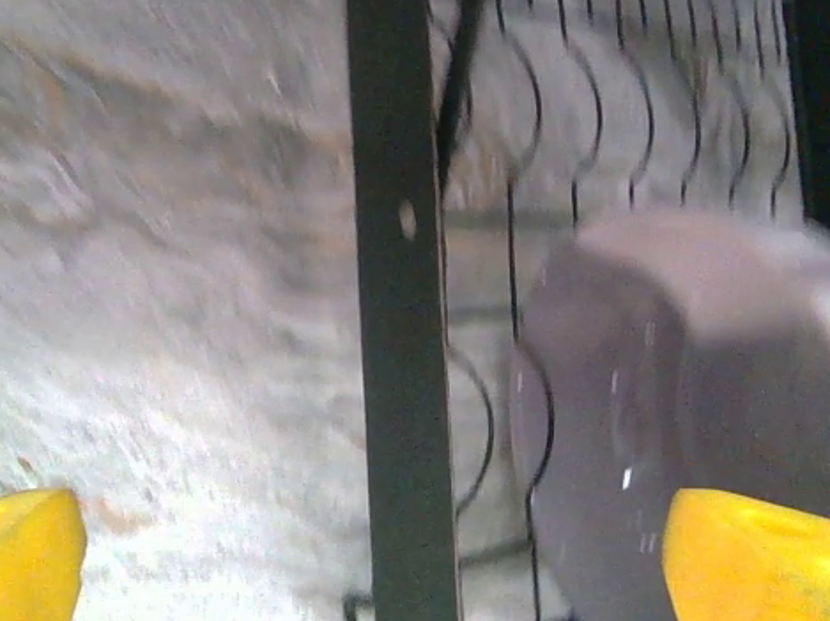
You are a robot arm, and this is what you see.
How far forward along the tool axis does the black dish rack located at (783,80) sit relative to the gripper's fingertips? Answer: 14.1 in
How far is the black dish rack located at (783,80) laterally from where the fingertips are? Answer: 9.8 in right
